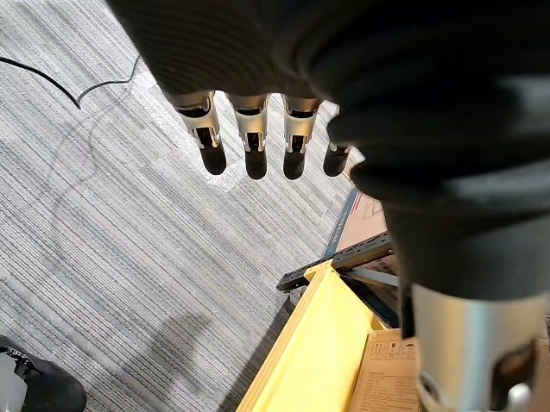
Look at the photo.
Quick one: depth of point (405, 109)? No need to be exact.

2 inches

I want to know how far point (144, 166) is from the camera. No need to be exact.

26 inches

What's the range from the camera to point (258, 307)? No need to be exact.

26 inches

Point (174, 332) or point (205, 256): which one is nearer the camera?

point (174, 332)

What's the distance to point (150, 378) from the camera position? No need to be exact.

19 inches

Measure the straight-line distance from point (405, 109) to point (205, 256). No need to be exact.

25 inches

